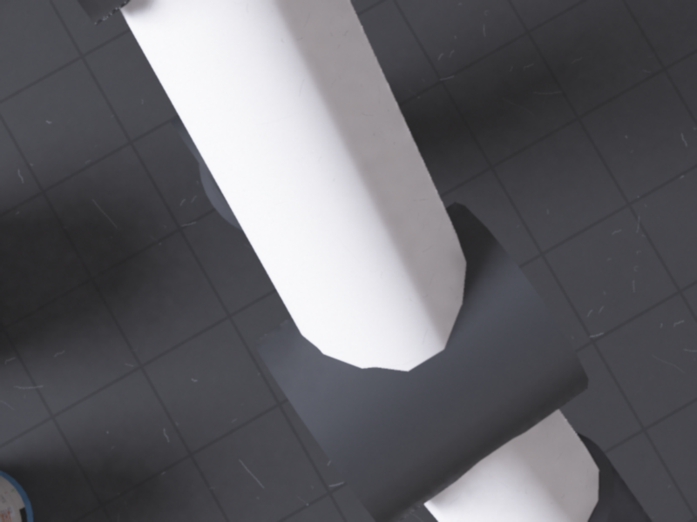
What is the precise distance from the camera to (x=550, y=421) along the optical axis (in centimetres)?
43.5

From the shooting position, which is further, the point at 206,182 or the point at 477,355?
the point at 206,182

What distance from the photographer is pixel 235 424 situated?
829mm

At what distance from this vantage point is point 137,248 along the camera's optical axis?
0.83 m

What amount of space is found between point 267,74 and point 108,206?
50.7 cm

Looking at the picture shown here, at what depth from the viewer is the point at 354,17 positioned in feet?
1.17

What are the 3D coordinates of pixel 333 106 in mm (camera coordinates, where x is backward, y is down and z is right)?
(-352, -36, -4)

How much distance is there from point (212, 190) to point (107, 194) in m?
0.07

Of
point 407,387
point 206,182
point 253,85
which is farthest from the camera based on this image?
point 206,182

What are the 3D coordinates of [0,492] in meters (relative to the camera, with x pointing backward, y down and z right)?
(-0.778, 0.118, -0.177)

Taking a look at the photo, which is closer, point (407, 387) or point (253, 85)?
point (253, 85)

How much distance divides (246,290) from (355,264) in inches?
18.25

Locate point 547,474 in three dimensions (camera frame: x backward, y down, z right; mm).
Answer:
(-434, 61, 56)

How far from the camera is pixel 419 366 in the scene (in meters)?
0.40

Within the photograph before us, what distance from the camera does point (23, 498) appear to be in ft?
2.68

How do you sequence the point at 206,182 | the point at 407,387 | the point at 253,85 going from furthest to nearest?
the point at 206,182 > the point at 407,387 > the point at 253,85

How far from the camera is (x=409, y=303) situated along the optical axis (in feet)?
1.26

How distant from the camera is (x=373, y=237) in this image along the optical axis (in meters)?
0.37

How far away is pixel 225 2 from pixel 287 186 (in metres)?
0.05

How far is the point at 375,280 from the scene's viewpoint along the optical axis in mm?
378

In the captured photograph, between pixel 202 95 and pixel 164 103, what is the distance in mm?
499

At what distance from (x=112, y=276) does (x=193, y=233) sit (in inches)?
1.96
